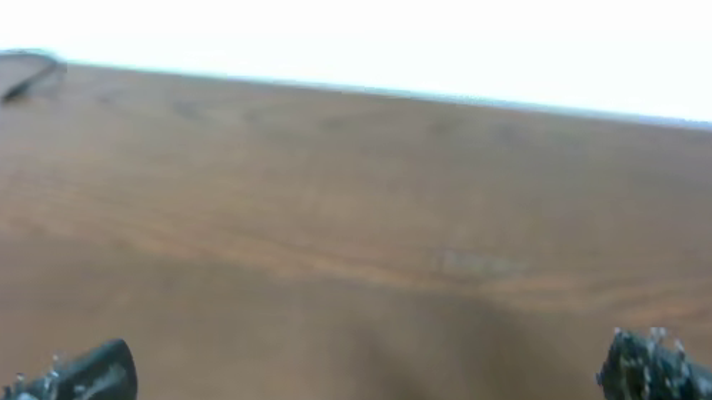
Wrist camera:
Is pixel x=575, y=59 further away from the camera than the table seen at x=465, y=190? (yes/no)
yes
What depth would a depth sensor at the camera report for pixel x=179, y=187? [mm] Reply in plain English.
It's about 493 millimetres away.
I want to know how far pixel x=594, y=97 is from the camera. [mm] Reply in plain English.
Around 622 millimetres.
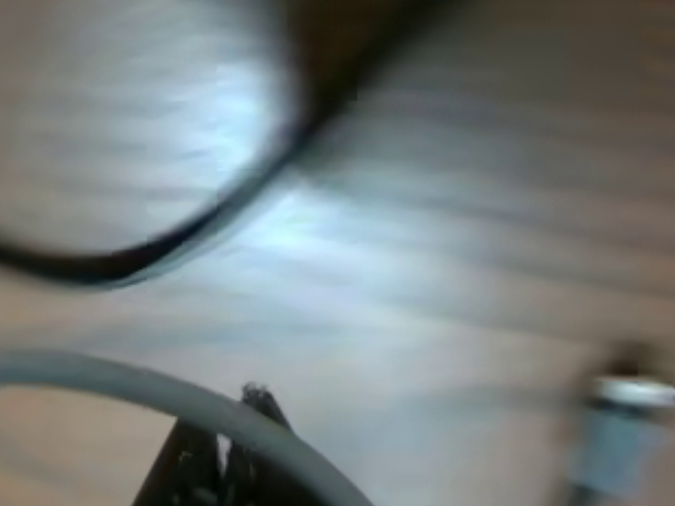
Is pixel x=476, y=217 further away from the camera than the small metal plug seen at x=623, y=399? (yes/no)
no
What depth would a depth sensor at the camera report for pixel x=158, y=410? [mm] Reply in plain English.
It's about 156 millimetres away.
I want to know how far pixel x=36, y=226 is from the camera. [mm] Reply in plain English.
Around 128 millimetres.
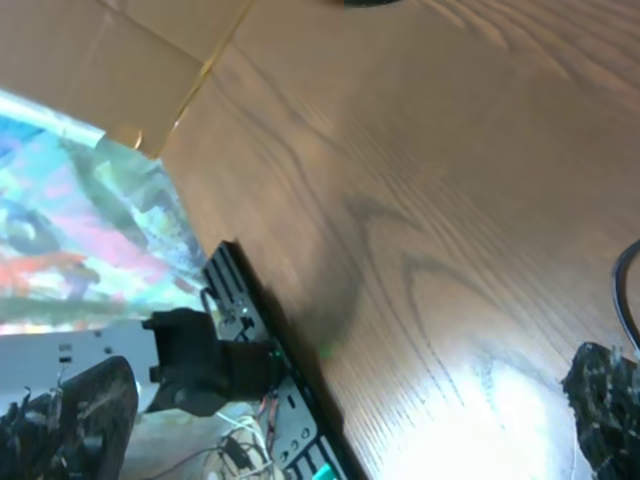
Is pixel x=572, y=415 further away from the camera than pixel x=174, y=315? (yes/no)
no
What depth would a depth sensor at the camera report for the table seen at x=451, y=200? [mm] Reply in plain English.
It's about 407 millimetres away.
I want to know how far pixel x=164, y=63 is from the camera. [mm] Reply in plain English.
Around 776 millimetres.
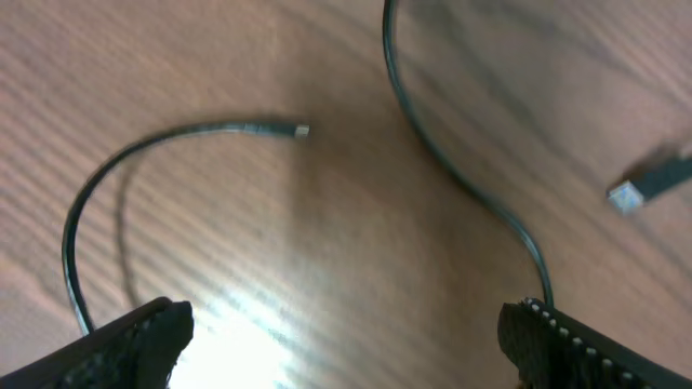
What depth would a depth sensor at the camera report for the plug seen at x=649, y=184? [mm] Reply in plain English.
It's about 194 millimetres away.
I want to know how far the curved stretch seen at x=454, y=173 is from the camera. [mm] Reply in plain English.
Around 193 millimetres.
